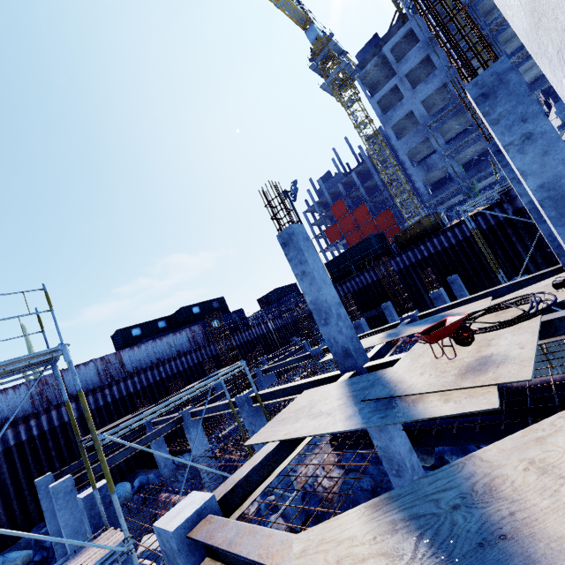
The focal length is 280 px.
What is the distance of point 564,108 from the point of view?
41.7 ft

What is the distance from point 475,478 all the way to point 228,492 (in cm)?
317

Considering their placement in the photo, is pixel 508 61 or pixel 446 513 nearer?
pixel 446 513

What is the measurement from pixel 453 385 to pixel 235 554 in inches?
125

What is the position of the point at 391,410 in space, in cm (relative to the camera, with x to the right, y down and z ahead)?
(156, 183, 405)

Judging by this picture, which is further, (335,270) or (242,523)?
(335,270)

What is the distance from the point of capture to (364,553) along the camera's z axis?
6.69 feet

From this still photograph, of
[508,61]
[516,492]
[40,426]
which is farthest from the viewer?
[40,426]

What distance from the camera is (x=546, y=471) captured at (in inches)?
79.3

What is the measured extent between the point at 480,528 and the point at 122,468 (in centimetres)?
2315

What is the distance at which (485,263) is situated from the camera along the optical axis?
19.3 m

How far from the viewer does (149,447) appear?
66.1 feet

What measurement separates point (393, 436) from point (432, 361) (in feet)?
9.50

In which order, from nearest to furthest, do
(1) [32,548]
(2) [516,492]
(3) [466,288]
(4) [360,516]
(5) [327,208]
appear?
(2) [516,492], (4) [360,516], (1) [32,548], (3) [466,288], (5) [327,208]

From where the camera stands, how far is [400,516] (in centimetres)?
221

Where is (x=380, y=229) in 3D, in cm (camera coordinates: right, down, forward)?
(2107, -1154, 6103)

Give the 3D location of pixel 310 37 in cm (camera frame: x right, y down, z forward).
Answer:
(517, -4553, 5250)

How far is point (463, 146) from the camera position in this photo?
31594 millimetres

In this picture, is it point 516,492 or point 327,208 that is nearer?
point 516,492

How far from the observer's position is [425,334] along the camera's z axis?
5.11 meters

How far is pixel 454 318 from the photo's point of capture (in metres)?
5.07

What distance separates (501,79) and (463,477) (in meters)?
5.70

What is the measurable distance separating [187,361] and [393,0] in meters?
47.8
